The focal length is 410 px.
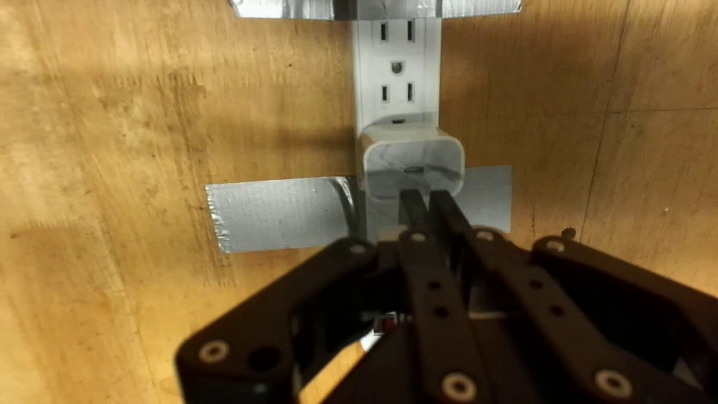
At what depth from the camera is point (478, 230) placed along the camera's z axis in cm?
12.9

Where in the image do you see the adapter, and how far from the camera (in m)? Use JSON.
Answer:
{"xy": [414, 158], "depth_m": 0.175}

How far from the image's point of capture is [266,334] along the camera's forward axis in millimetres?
85

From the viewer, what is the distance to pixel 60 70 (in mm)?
223

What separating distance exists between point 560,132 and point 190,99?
8.70 inches

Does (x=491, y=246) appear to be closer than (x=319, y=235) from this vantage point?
Yes

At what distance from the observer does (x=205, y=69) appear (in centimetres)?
22.7

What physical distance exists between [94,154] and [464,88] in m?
0.220

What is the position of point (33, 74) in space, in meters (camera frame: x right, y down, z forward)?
(-0.177, -0.070, 0.224)

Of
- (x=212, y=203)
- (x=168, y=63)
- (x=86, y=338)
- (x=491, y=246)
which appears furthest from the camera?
(x=86, y=338)

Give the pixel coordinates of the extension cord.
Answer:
(400, 63)

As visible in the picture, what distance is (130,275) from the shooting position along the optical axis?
0.272 m

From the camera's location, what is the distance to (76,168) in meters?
0.243

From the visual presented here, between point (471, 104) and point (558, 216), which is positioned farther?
point (558, 216)

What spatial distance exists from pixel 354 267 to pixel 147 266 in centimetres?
21.2

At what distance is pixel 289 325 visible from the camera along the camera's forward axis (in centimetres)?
8.9

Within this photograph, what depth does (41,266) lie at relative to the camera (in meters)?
0.266

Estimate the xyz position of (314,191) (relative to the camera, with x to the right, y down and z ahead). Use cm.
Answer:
(-2.8, -0.8, 25.6)

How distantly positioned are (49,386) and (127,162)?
0.192 m
